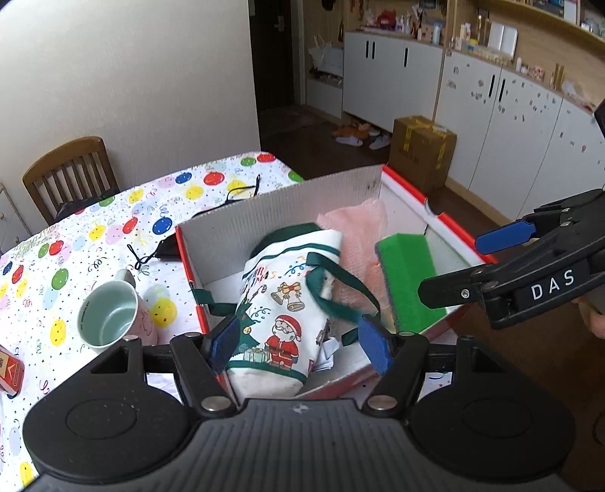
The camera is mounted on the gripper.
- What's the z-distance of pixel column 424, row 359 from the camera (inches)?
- The camera is 3.1 in from pixel column 424, row 359.
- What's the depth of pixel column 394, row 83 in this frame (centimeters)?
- 171.8 cm.
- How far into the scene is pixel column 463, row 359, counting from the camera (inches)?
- 2.8 in from the camera.
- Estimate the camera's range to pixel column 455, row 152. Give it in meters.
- Approximately 1.566 m.
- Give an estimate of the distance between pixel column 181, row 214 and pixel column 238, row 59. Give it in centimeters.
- ~94.4 cm
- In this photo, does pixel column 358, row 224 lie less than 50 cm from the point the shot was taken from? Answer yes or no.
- Yes.
